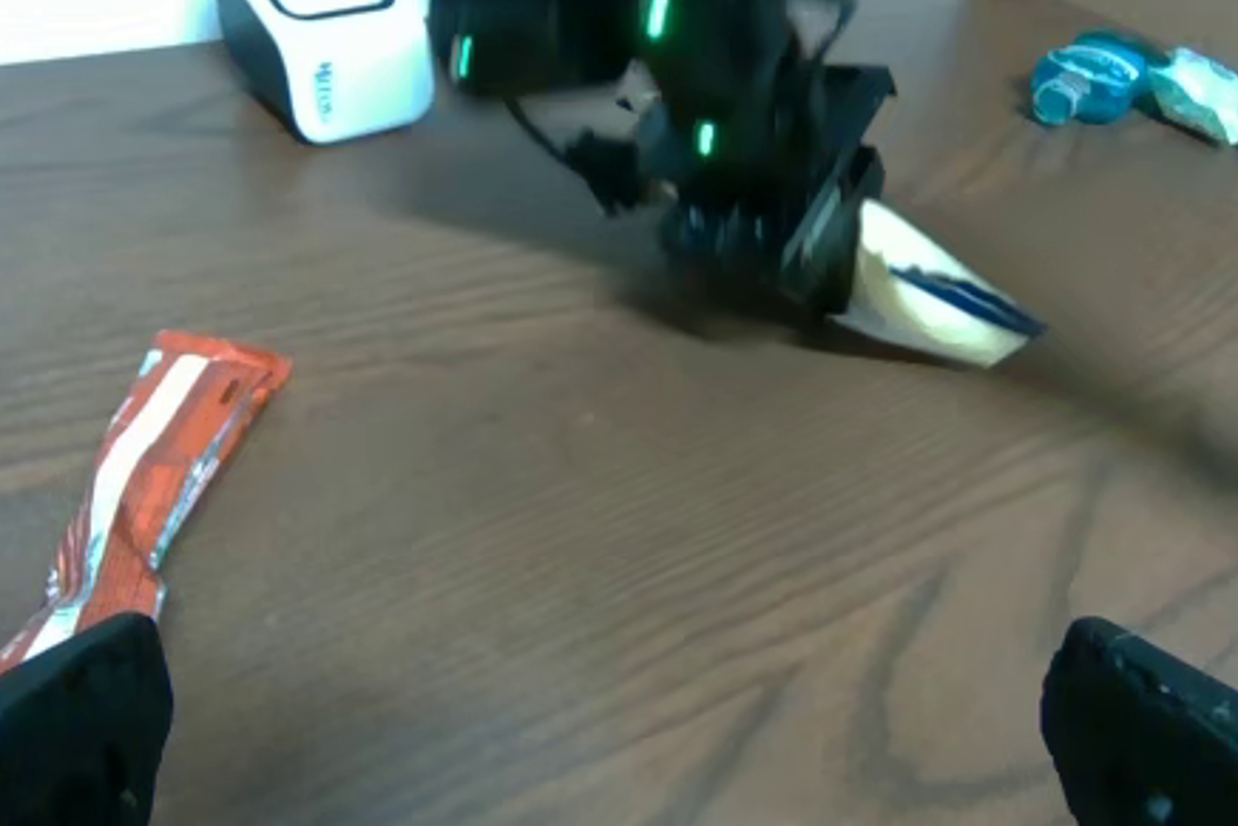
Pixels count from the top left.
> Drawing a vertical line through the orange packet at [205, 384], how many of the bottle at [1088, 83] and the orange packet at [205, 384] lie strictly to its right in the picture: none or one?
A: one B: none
A
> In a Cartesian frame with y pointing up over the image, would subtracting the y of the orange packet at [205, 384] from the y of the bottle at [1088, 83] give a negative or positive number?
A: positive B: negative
A
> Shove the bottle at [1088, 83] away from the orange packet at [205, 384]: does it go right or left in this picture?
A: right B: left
A
